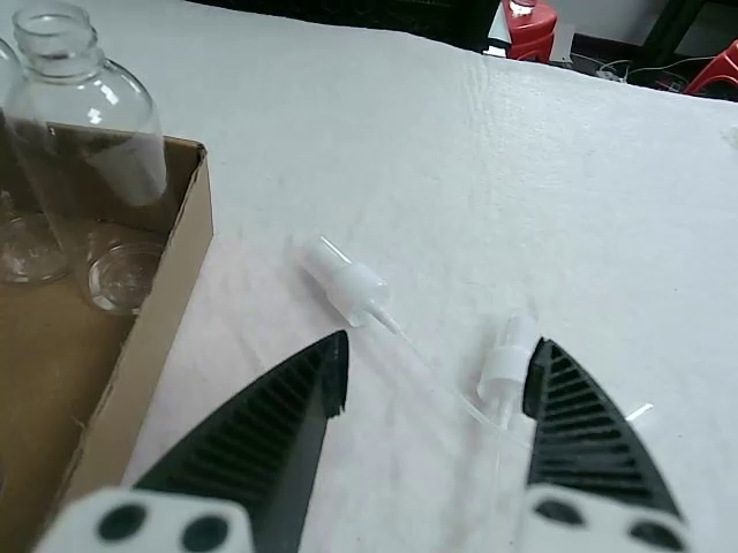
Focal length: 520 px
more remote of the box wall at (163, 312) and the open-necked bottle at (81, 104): box wall
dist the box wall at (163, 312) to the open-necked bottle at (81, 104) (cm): 7.2
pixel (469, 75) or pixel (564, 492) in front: pixel (564, 492)
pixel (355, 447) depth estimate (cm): 19.4
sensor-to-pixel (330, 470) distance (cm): 18.8
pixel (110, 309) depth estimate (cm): 20.9
